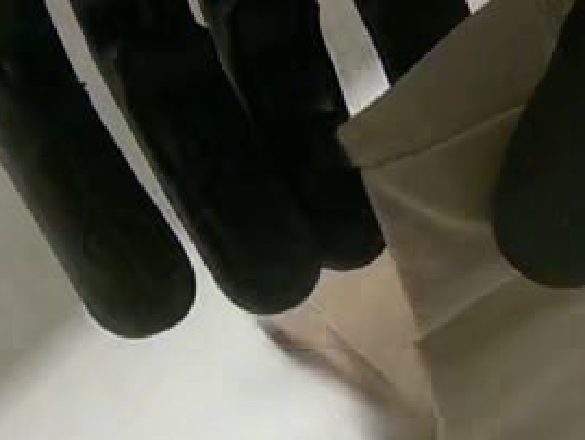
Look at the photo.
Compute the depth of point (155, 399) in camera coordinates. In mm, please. 473
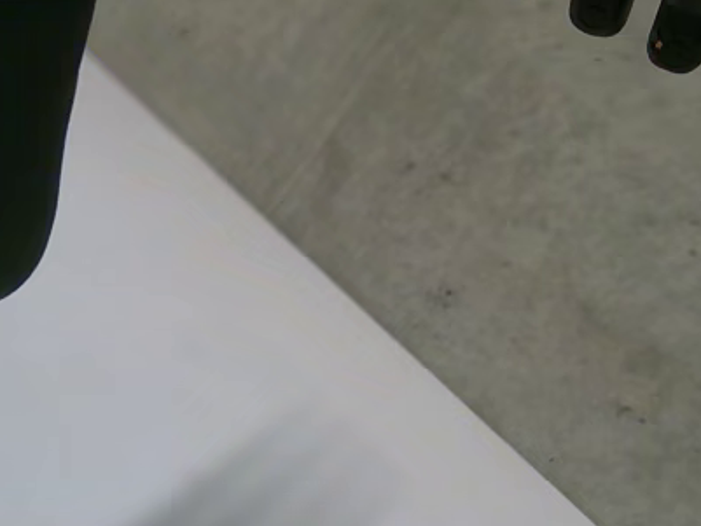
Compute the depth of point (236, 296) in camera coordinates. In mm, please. 627
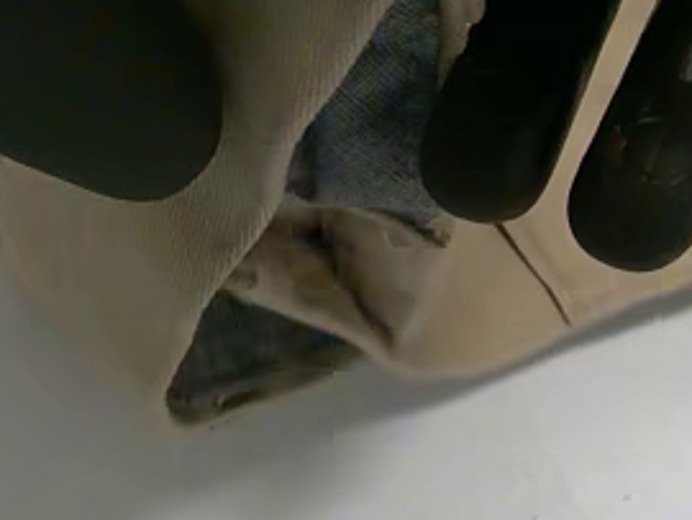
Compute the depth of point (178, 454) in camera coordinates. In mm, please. 177
